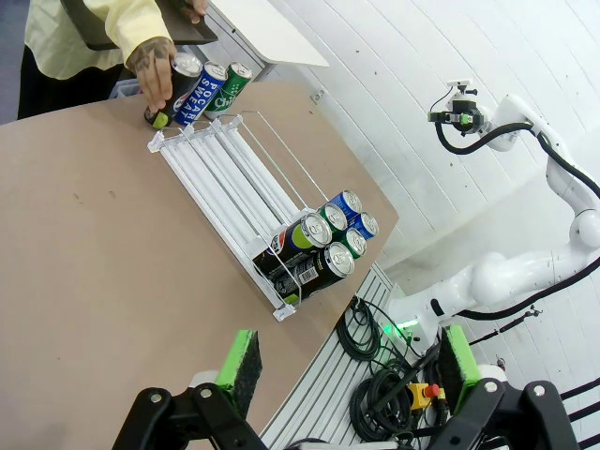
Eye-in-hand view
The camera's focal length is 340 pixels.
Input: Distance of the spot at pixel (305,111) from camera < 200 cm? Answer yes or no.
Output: yes
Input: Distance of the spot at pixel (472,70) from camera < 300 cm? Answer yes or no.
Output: yes
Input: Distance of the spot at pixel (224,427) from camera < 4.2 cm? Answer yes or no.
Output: no
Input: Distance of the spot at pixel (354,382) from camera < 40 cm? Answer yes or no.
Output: no
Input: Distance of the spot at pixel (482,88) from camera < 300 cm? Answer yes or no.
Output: yes
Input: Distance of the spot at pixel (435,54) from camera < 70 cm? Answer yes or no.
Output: no
